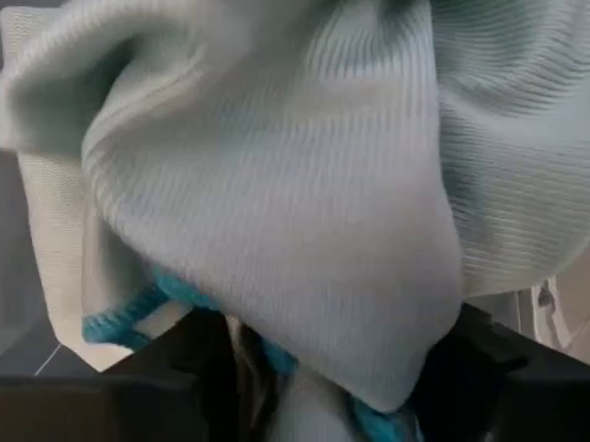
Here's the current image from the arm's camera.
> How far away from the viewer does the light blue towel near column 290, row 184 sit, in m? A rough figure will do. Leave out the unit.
0.07
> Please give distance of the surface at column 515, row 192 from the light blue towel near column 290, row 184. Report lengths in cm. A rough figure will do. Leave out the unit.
4
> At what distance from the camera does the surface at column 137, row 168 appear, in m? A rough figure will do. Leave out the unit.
0.07
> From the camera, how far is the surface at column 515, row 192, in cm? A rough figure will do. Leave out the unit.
7
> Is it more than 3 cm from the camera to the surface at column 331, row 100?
Yes.
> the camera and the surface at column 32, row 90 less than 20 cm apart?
Yes.
